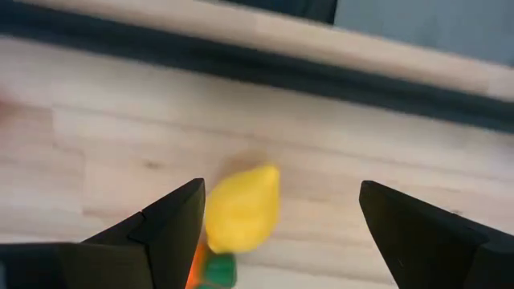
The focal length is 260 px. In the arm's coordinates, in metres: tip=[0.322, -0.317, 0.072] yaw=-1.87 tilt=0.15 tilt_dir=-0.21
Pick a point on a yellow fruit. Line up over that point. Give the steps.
Yellow fruit: pixel (243, 200)
Spot straight below the gripper: (272, 153)
Gap right in the picture ≈ -0.017 m
Gap up in the picture ≈ -0.019 m
Picture right, in the arm's axes = (cos(yaw), sin(yaw)) = (cos(-1.87), sin(-1.87)) = (-0.295, -0.956)
Picture up, in the arm's axes = (-sin(yaw), cos(yaw)) = (0.956, -0.295)
Move = gap right · picture right + gap up · picture up = -0.017 · (-0.295, -0.956) + (-0.019) · (0.956, -0.295) = (-0.013, 0.022) m
New position = tip + move = (0.322, -0.317) + (-0.013, 0.022) = (0.309, -0.295) m
Length of the move = √((-0.013)² + 0.022²) = 0.026 m
Lined up before the move (within 0.02 m)? 0.026 ≥ 0.02, so no
